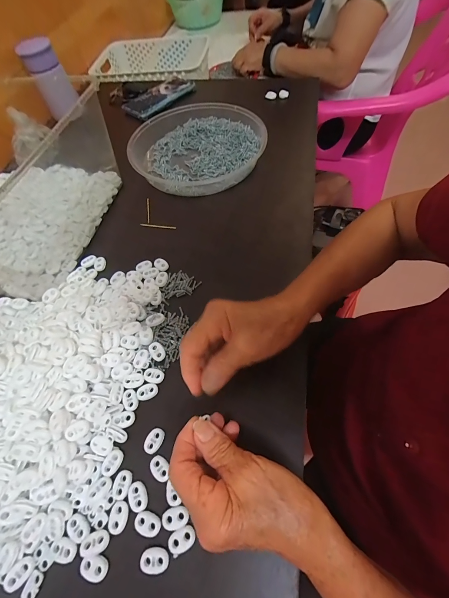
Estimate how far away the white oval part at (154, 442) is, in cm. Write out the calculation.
Opposite edges: (161, 429), (146, 453)
Actual span ≈ 2.8 cm
Span in the image = √((161 - 146)² + (453 - 429)²) = 28 px
Focal length ≈ 270 px
Distance = focal length · actual span / span in the image = 270 · 2.8 / 28 = 27.0 cm
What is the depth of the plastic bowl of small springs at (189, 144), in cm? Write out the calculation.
Opposite edges: (127, 145), (266, 145)
Actual span ≈ 24.6 cm
Span in the image = 266 - 127 = 139 px
Distance = focal length · actual span / span in the image = 270 · 24.6 / 139 = 47.8 cm
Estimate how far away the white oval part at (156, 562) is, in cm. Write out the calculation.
Opposite edges: (139, 561), (169, 560)
Actual span ≈ 2.4 cm
Span in the image = √((169 - 139)² + (561 - 560)²) = 30 px
Distance = focal length · actual span / span in the image = 270 · 2.4 / 30 = 21.6 cm
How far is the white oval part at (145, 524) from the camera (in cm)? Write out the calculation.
Opposite edges: (147, 510), (147, 538)
Actual span ≈ 2.3 cm
Span in the image = 538 - 510 = 28 px
Distance = focal length · actual span / span in the image = 270 · 2.3 / 28 = 22.2 cm
